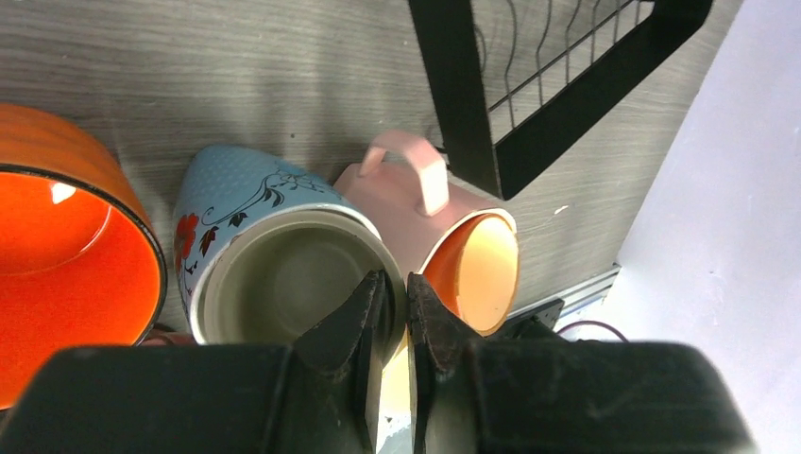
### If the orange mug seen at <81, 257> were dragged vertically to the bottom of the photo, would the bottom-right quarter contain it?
no

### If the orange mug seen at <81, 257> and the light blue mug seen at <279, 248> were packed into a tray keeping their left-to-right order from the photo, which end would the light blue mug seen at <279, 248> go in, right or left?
right

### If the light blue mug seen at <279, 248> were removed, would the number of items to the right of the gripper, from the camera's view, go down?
no

